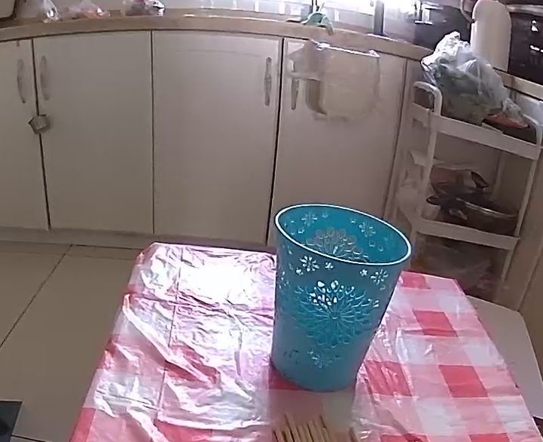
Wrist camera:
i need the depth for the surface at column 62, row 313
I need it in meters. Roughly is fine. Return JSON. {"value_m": 1.17}
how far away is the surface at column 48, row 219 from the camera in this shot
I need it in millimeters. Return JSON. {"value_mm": 1463}
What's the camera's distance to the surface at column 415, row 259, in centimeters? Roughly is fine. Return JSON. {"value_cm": 131}
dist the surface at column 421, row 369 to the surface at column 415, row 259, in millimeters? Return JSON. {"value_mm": 833}
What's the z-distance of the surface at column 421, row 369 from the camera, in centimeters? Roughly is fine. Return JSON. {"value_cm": 52}
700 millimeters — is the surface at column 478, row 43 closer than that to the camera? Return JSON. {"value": false}
